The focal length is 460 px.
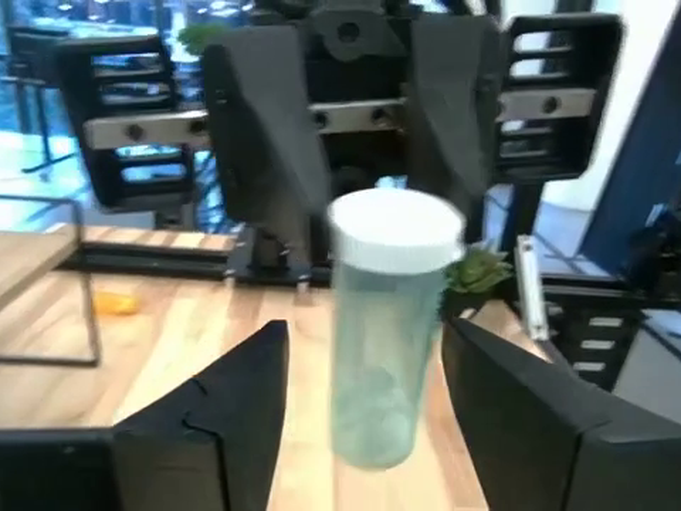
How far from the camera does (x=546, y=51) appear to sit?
15.6 centimetres

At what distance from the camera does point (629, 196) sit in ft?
9.758

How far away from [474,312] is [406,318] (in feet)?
1.927

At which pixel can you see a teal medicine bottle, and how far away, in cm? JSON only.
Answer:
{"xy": [386, 355], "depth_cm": 9.1}

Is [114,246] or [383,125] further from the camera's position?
[114,246]

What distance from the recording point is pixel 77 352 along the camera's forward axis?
1.618 feet

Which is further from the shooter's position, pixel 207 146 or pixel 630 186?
pixel 630 186

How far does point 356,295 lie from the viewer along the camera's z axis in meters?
0.087

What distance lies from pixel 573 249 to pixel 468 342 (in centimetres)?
374.0

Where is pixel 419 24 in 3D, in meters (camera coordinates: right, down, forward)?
(0.022, -0.065, 0.131)

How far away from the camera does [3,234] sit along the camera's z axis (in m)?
0.405

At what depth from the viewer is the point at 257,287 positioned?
683mm

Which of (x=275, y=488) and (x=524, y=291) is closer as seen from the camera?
(x=275, y=488)

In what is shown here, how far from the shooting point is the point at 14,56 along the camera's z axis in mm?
3447

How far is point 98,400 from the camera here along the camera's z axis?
430mm

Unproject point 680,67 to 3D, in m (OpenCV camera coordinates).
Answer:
(1.922, -1.064, 2.665)

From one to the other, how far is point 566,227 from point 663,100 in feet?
4.026

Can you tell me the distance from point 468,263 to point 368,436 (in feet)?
1.725
